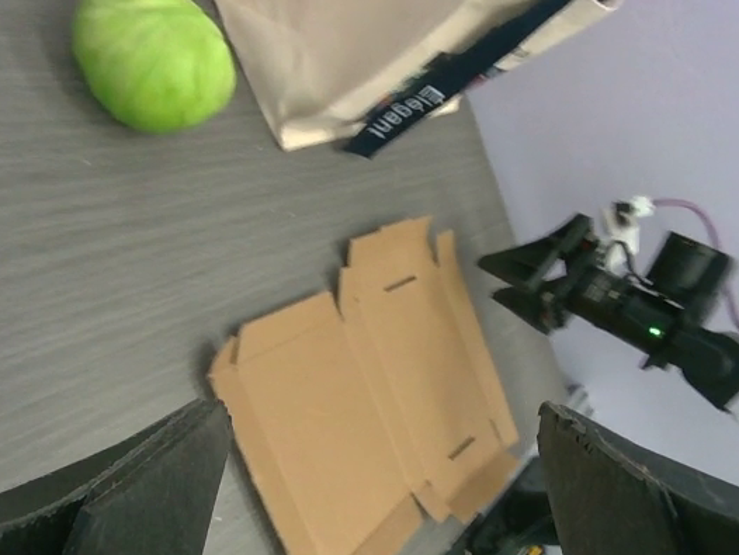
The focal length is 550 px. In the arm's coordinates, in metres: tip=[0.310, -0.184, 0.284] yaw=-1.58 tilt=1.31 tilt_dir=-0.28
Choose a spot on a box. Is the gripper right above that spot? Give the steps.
Box: at (365, 401)
Where the gripper would land: (60, 469)
Gap right in the picture ~ 0.251 m
Gap up in the picture ~ 0.081 m
Picture right, in the arm's axes = (cos(yaw), sin(yaw)) = (cos(-1.58), sin(-1.58)) = (-0.009, -1.000)
Picture up, in the arm's axes = (-sin(yaw), cos(yaw)) = (1.000, -0.009)
Move = gap right * picture right + gap up * picture up = 0.251 * (-0.009, -1.000) + 0.081 * (1.000, -0.009) = (0.079, -0.252) m
Target = tip + move = (0.310, -0.184) + (0.079, -0.252) = (0.389, -0.436) m
Distance to move = sqrt(0.079**2 + (-0.252)**2) = 0.264 m
Lined up (within 0.02 m)? 0.264 >= 0.02, so no
